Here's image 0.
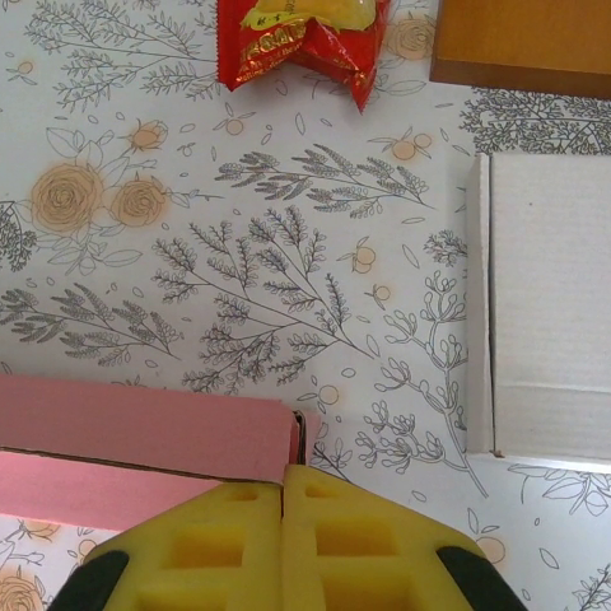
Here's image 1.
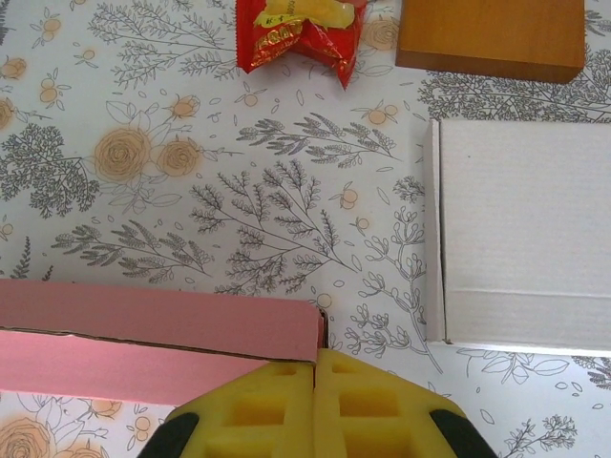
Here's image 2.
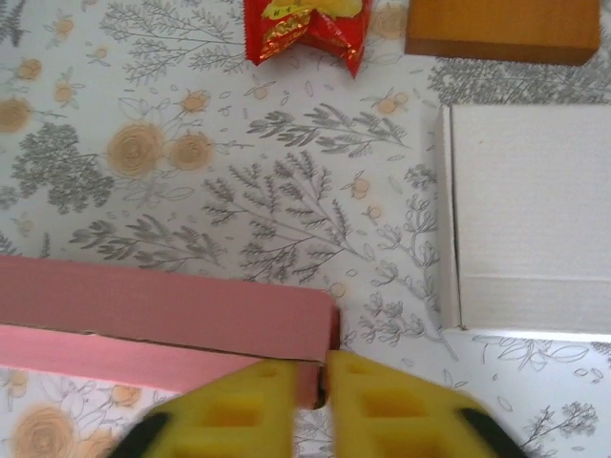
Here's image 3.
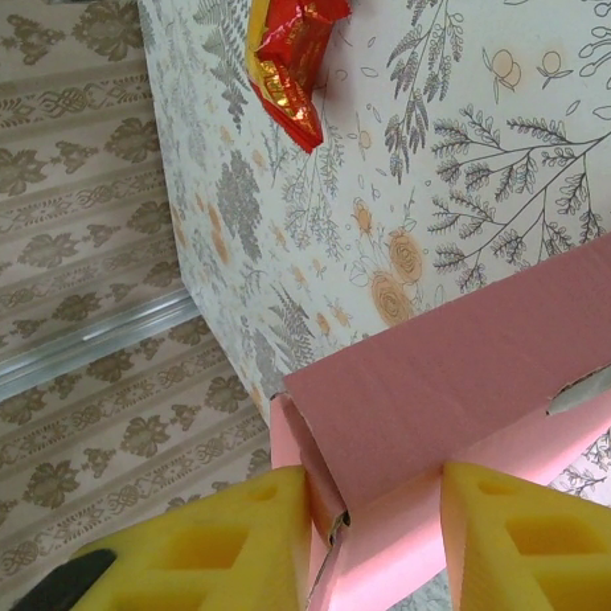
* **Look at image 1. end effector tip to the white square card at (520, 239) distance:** 16.2 centimeters.
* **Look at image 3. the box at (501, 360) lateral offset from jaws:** 2.5 centimeters right.
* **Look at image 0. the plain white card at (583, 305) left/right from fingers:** 12.4 centimeters right.
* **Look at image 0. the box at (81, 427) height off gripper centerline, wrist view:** 0.8 centimeters up.
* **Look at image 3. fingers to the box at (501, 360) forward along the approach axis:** 1.8 centimeters.
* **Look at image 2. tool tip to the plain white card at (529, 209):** 16.8 centimeters.
